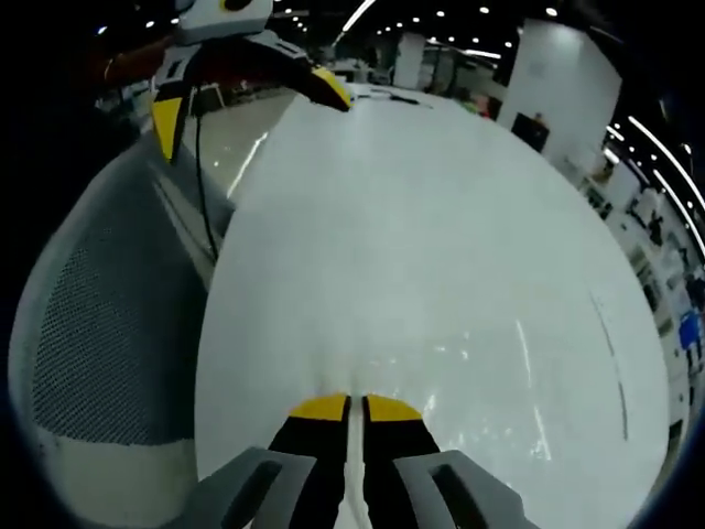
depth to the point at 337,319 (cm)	17.8
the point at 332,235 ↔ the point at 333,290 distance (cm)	6.3
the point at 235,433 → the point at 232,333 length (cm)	7.6
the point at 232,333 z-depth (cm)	15.9
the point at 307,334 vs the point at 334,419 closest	point at 334,419
